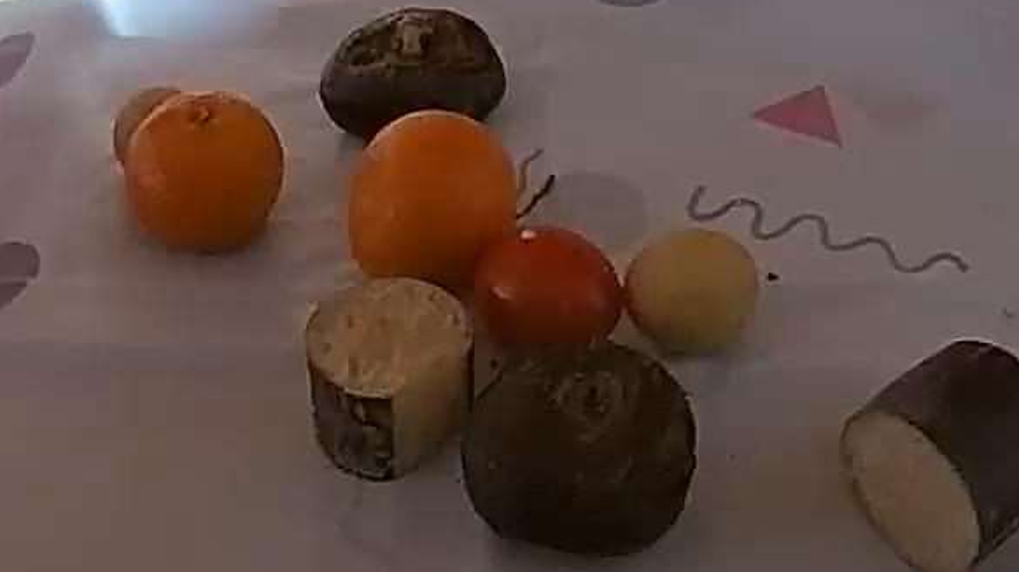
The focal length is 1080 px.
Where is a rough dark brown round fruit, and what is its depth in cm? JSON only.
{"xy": [578, 441], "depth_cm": 18.5}
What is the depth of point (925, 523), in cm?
17.8
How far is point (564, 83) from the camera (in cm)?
30.1
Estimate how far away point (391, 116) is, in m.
0.274
